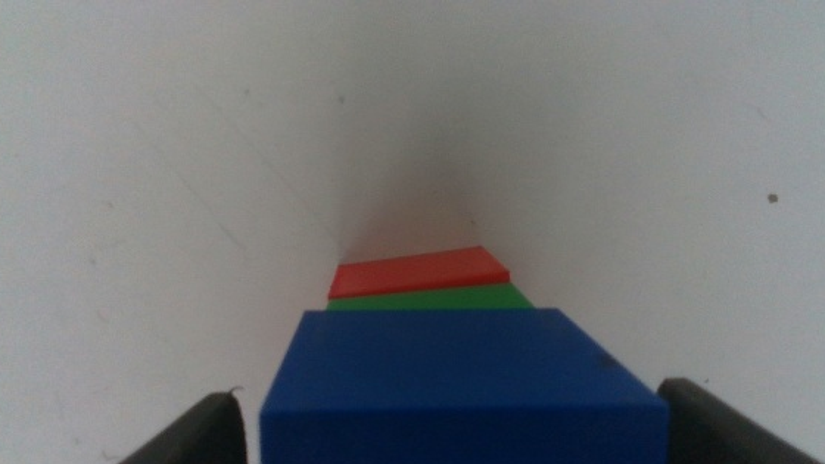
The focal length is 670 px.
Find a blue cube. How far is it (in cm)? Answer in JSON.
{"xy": [453, 419], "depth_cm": 9.8}
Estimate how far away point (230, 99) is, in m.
0.217
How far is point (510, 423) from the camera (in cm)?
9.9
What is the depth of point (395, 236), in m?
0.229
